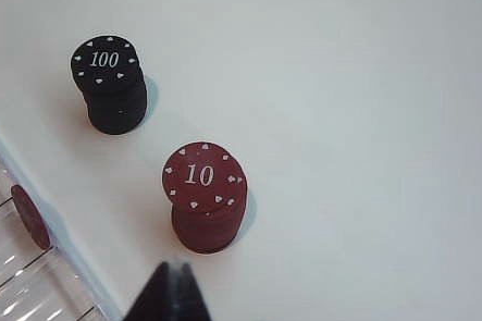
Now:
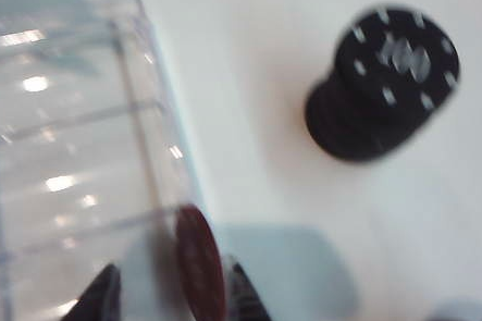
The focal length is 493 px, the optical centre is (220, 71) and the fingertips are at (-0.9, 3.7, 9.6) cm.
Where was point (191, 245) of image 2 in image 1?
[20, 205]
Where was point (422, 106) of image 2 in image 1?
[118, 78]
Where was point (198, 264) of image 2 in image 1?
[27, 213]
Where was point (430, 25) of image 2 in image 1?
[116, 37]
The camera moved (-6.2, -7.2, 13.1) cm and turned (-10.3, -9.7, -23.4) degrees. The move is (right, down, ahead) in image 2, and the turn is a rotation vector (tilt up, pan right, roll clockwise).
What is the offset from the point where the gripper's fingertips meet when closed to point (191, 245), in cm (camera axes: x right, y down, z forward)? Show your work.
Same point in image 1: (20, 205)
Lens distortion: small
Corrected for the turn = (20, 205) rotated by (10.3, 9.7, 23.4) degrees = (96, 44)
Parallax in y = 44 − 245 = -201 px
Pixels from centre = 44 − 71 = -27 px
Depth = (focal length × move down − pixels from centre × move ahead) / parallax = (493 × (-7.2) − (-27) × 13.1) / (-201) = (-3549.6 − (-353.7)) / (-201) = -3195.9 / (-201) = 15.9 cm
Right of the camera = (x − centre x) × depth / focal length = (191 − 220) × 15.9 / 493 = -0.9 cm
Down from the camera = (y − centre y) × depth / focal length = (245 − 71) × 15.9 / 493 = 5.6 cm
From the fingertips = (right, down, depth) − fingertips = (-0.9, 5.6, 15.9) − (-0.9, 3.7, 9.6) = (0.0, 1.9, 6.3) cm
If I closed now, would that point be between the fingertips? no
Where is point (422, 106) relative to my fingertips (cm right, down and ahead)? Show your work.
Same point in image 1: (118, 78)
Lens distortion: small
Corrected for the turn = (118, 78) rotated by (10.3, 9.7, 23.4) degrees = (223, -33)
Parallax in x = 223 − 422 = -199 px
Pixels from centre = 223 − 220 = 3 px
Depth = (focal length × move right − pixels from centre × move ahead) / parallax = (493 × (-6.2) − 3 × 13.1) / (-199) = (-3056.6 − 39.3) / (-199) = -3095.9 / (-199) = 15.6 cm
Right of the camera = (x − centre x) × depth / focal length = (422 − 220) × 15.6 / 493 = 6.4 cm
Down from the camera = (y − centre y) × depth / focal length = (106 − 71) × 15.6 / 493 = 1.1 cm
From the fingertips = (right, down, depth) − fingertips = (6.4, 1.1, 15.6) − (-0.9, 3.7, 9.6) = (7.3, -2.6, 6.0) cm
If I closed now, would that point be between the fingertips? no
